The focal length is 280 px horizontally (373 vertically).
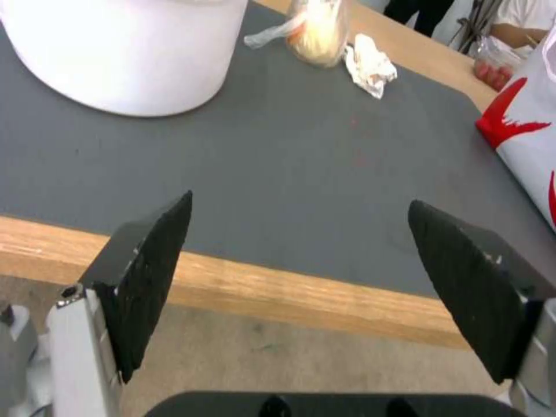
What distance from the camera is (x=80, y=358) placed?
6.3 centimetres

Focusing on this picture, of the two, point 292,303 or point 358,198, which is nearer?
point 292,303

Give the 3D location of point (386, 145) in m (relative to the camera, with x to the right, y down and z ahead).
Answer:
(0.134, -0.059, 0.348)

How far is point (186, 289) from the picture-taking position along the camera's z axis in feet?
0.577

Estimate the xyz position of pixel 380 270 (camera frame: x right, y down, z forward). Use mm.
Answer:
(85, 39, 234)

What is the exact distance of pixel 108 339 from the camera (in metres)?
0.074

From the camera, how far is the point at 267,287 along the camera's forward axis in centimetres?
19.2

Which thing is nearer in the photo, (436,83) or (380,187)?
(380,187)

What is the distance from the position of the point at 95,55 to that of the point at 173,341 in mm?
867

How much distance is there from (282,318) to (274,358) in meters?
0.861

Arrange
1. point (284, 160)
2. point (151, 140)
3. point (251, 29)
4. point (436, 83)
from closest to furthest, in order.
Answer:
point (151, 140), point (284, 160), point (251, 29), point (436, 83)

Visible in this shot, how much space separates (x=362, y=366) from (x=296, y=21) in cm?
99.8

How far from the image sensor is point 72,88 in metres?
0.203

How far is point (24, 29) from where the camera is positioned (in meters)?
0.177

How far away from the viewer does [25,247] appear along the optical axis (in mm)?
155

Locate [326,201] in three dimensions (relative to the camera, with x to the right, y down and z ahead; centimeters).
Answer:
(4.4, -0.5, 25.7)

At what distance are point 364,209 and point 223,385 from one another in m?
0.799

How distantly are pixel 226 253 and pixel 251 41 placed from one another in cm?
25.4

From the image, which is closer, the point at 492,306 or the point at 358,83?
the point at 492,306

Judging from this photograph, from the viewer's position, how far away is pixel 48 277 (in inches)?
6.44

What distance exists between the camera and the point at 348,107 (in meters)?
0.370

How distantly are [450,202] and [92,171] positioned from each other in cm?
35.6

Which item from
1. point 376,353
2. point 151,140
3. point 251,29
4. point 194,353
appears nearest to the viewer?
point 151,140
